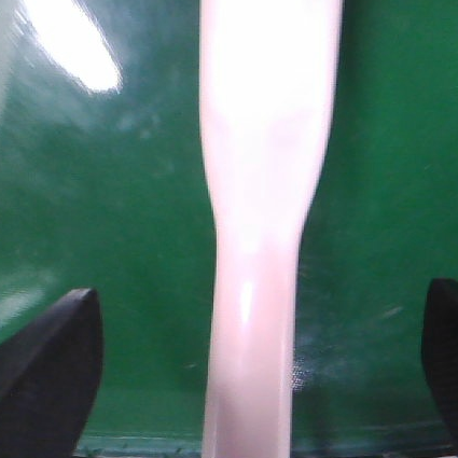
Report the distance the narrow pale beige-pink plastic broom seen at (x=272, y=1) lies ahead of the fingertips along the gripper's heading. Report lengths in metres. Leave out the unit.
0.056
